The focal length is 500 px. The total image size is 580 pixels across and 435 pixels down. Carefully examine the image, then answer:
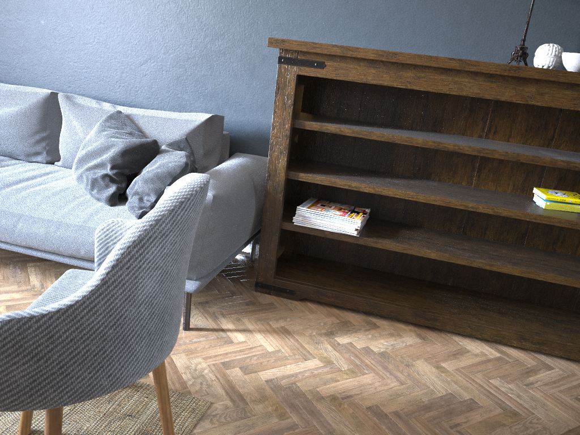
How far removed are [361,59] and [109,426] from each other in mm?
1603

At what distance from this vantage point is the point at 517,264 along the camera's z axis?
2175 millimetres

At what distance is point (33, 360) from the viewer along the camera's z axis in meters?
0.99

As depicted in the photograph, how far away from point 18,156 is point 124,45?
82 cm

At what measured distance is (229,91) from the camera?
2.65 metres

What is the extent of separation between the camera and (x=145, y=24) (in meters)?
2.67

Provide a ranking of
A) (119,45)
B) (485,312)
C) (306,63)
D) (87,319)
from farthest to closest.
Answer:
(119,45), (485,312), (306,63), (87,319)

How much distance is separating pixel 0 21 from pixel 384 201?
7.93ft

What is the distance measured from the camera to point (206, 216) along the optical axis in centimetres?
190

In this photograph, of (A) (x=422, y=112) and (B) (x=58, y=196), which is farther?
(A) (x=422, y=112)

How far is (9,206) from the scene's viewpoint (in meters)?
2.12

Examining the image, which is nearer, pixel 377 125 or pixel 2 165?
pixel 377 125

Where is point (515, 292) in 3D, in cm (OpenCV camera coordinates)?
(112, 33, 251)

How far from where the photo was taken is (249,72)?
2591 millimetres

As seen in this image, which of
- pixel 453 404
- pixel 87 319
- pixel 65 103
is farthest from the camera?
pixel 65 103

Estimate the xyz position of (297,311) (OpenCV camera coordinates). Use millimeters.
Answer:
(35, 396, 2320)

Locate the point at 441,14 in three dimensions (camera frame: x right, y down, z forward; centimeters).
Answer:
(69, -96, 228)

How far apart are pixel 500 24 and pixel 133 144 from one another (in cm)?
169

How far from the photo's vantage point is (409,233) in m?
2.42

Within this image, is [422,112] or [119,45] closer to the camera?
[422,112]

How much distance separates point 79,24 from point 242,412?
229 centimetres

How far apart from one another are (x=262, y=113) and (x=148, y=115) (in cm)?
58

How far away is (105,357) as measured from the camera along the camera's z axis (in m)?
1.07
